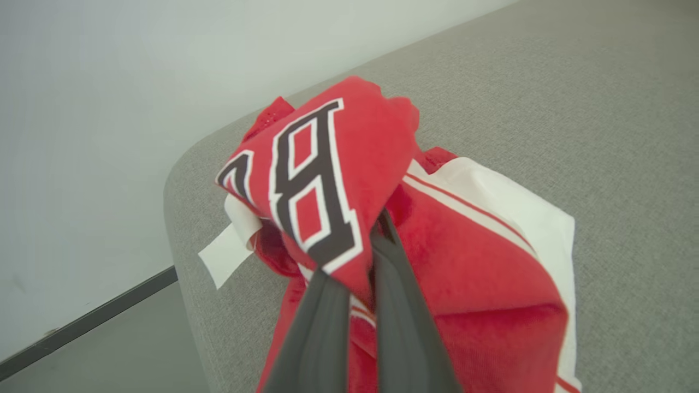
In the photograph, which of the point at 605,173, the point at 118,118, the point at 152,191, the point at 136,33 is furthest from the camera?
the point at 152,191

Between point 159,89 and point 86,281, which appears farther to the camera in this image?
point 86,281

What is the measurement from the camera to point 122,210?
45.1cm

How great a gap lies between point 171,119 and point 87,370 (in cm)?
45.8

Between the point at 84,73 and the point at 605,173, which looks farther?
the point at 84,73

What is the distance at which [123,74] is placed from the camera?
0.320 metres

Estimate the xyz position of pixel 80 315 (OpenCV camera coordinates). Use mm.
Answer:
(-587, 265, 546)

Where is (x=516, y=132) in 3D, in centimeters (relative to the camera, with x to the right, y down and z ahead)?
(14.6, -5.4, 23.4)

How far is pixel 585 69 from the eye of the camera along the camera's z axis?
10.95 inches

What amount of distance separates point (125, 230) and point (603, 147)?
68.7 cm

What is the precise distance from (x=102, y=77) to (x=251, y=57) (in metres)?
0.183

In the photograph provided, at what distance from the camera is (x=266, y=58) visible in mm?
392

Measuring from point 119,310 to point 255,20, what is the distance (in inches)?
22.24

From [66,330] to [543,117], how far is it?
0.820 meters

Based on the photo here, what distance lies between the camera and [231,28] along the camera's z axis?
1.126 feet

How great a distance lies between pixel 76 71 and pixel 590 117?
1.781 ft

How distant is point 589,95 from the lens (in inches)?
9.94

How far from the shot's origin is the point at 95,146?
0.360 m

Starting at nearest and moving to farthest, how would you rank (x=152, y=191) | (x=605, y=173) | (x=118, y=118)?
(x=605, y=173) < (x=118, y=118) < (x=152, y=191)

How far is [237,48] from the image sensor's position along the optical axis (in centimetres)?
36.4

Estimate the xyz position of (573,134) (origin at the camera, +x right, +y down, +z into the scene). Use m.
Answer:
(0.190, -0.051, 0.225)

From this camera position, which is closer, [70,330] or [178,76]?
[178,76]

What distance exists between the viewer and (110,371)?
427 millimetres
